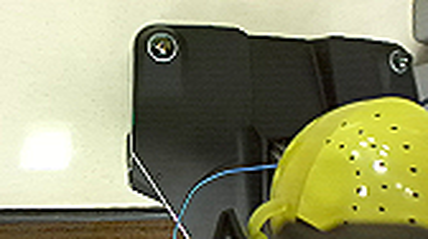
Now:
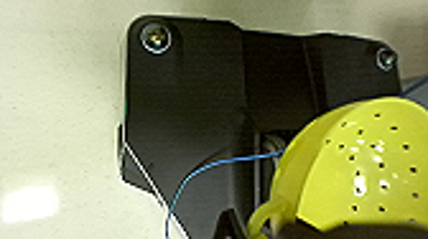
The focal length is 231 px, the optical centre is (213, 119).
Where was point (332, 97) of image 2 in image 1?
[341, 101]
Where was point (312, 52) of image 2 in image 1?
[320, 55]
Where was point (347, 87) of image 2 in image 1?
[359, 91]
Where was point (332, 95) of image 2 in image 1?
[342, 99]
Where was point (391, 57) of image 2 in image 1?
[404, 59]
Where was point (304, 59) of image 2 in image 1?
[312, 64]
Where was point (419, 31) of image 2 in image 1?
out of view
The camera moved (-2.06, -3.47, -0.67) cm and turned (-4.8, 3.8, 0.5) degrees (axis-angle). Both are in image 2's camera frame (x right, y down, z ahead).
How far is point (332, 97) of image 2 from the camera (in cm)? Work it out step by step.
Same point in image 1: (341, 101)
Lens distortion: small
Without the rotation = (341, 101) rotated by (4.8, -3.8, -0.5) degrees = (323, 81)
Parallax in y = 81 - 97 = -16 px
Pixels from centre = 81 - 119 = -38 px
Depth = (focal length * move down - pixels from centre * move ahead) / parallax = (231 * (-3.47) - (-38) * (-0.67)) / (-16) = (-801.57 - 25.46) / (-16) = -827.03 / (-16) = 51.7 cm
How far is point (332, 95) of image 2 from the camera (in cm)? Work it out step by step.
Same point in image 1: (342, 99)
Lens distortion: small
Without the rotation = (342, 99) rotated by (4.8, -3.8, -0.5) degrees = (324, 79)
Parallax in y = 79 - 95 = -16 px
Pixels from centre = 79 - 119 = -40 px
Depth = (focal length * move down - pixels from centre * move ahead) / parallax = (231 * (-3.47) - (-40) * (-0.67)) / (-16) = (-801.57 - 26.8) / (-16) = -828.37 / (-16) = 51.8 cm
